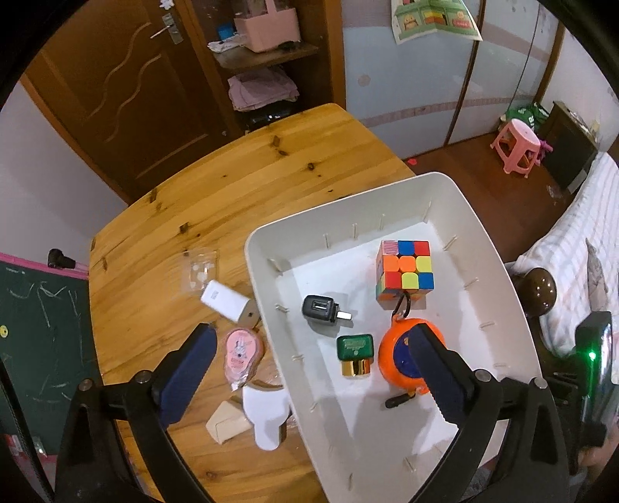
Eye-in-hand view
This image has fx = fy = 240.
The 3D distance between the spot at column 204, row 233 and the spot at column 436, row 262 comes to 13.5 inches.
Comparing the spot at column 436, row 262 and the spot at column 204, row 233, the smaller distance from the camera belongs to the spot at column 436, row 262.
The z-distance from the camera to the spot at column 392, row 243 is 9.6 inches.
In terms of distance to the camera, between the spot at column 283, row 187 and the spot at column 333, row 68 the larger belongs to the spot at column 333, row 68.
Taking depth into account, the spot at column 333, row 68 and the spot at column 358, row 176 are 20.2 inches apart.
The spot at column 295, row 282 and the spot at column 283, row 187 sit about 6.3 inches from each other.
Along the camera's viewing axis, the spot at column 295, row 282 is 11.7 inches out.
